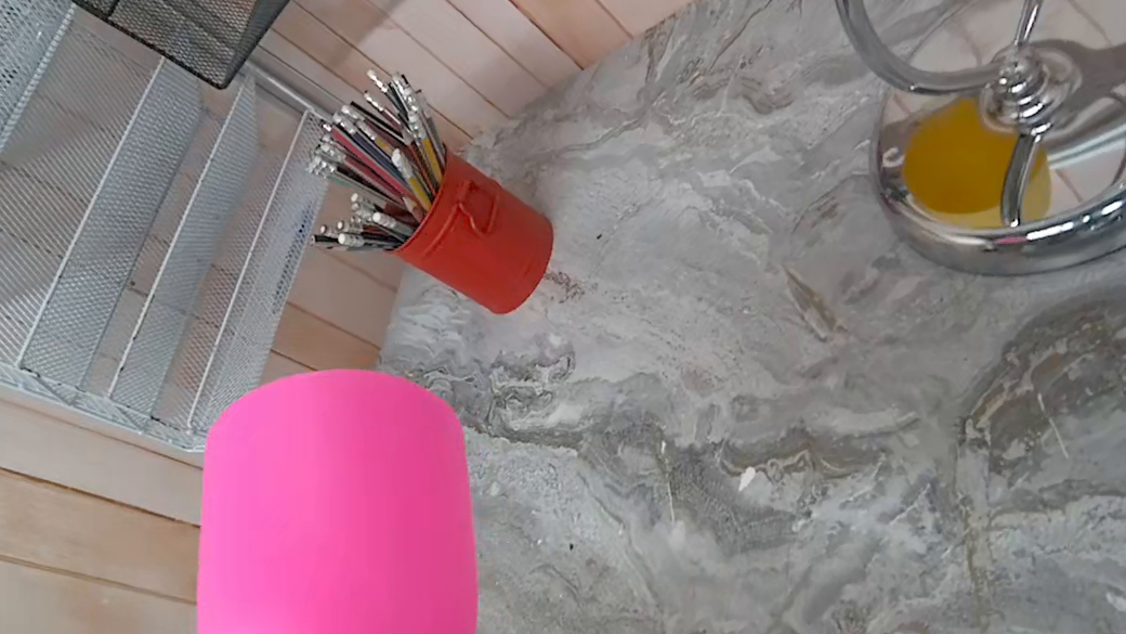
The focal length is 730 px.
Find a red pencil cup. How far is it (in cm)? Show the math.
Pixel: (484, 242)
Edges: (431, 209), (543, 275)
Span in the image = √((543 − 431)² + (275 − 209)²) = 130 px
Actual span ≈ 10.8 cm
Distance from the camera = focal length × actual span / span in the image = 730 × 10.8 / 130 = 60.6 cm
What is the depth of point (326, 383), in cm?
20.5
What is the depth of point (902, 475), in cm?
32.0
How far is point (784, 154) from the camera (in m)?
0.446
